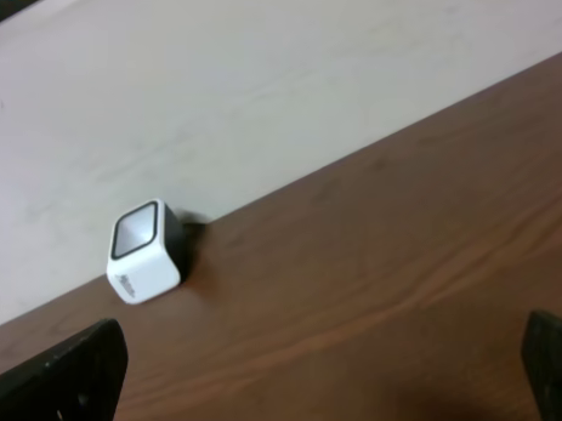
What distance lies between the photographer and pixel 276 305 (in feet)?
1.334

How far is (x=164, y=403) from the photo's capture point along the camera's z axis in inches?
14.55

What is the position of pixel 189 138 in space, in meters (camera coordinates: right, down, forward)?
(-0.129, -0.103, 0.581)

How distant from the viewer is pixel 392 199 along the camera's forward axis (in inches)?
18.10

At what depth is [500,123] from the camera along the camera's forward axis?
477mm

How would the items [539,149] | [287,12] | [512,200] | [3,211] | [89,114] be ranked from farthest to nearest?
1. [3,211]
2. [89,114]
3. [287,12]
4. [539,149]
5. [512,200]

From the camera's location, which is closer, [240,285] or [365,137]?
[240,285]

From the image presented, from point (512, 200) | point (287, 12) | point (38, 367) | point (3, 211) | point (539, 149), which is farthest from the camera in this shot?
point (3, 211)

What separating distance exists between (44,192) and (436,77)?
0.605 meters

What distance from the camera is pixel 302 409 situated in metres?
0.291

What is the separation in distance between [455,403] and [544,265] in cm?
13.0

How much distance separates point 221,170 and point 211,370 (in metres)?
0.316

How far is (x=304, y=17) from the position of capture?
1.677ft

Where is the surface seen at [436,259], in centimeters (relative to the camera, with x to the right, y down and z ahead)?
(14.1, 4.4, 34.5)

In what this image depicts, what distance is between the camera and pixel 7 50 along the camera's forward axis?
0.521 metres

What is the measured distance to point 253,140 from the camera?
1.929ft

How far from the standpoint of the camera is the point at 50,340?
0.590m

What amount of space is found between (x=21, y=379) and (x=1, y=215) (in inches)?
26.67

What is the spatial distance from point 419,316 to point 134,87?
46.0 centimetres

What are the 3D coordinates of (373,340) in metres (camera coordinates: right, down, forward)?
(0.074, 0.104, 0.309)

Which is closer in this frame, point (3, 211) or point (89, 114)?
point (89, 114)

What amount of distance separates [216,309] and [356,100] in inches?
13.79
